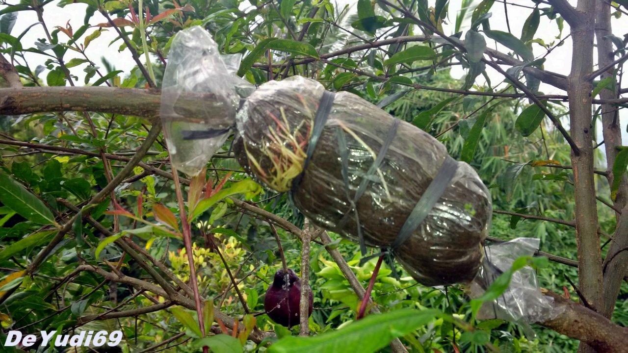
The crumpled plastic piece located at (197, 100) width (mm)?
I'd estimate 70 millimeters.

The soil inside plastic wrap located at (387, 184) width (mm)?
I'd estimate 114 millimeters.

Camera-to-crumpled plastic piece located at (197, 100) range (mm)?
The camera is 481 millimeters from the crumpled plastic piece located at (197, 100).

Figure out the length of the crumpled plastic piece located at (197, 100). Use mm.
Around 135 millimeters, longest side.

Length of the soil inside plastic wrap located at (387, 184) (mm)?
It's 245 millimeters long.

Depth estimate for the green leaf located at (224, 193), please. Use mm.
Looks like 467 millimeters.

